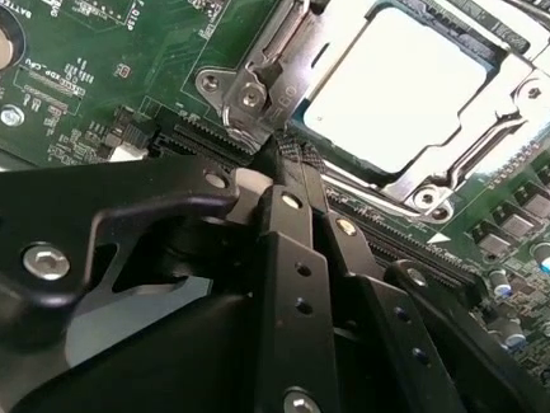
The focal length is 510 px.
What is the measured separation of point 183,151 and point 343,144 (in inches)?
2.07

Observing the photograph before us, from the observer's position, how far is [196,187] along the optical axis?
0.340ft

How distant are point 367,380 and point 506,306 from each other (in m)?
0.152

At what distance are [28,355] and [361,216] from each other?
13.8cm

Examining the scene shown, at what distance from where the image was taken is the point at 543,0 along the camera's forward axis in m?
0.138

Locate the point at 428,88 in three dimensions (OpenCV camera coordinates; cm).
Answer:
(4.5, -3.4, 14.7)

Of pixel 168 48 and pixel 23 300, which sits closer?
pixel 23 300

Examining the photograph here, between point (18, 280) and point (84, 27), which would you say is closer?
point (18, 280)

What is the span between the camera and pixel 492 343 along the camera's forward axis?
10.7cm

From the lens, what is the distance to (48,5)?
0.470 feet

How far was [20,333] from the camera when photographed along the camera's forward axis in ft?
0.216

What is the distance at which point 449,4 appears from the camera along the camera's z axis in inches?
5.28

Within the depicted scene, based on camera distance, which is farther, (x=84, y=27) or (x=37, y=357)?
(x=84, y=27)

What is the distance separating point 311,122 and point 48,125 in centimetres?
8.9

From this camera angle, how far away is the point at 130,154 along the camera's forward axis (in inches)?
6.05

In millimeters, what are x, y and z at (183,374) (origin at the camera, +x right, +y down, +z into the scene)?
(-12, 23, 68)

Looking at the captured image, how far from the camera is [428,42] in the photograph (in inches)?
5.46

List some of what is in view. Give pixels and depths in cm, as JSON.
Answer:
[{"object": "cpu cover", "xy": [508, 131], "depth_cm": 15.9}]
